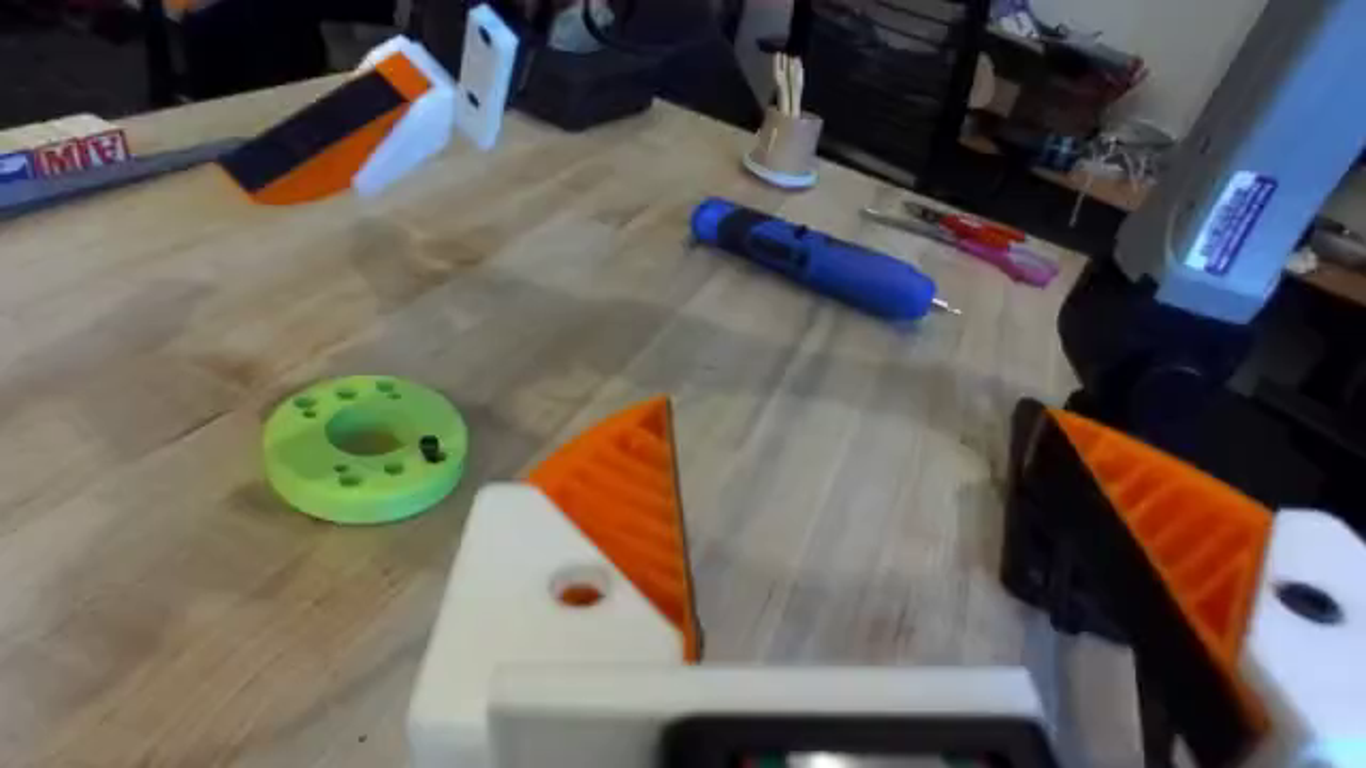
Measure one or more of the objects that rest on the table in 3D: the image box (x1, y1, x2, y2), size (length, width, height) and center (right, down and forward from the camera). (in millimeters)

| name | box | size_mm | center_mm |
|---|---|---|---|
| green plastic ring | [263, 375, 467, 525] | [85, 83, 22] | [-147, 30, 363] |

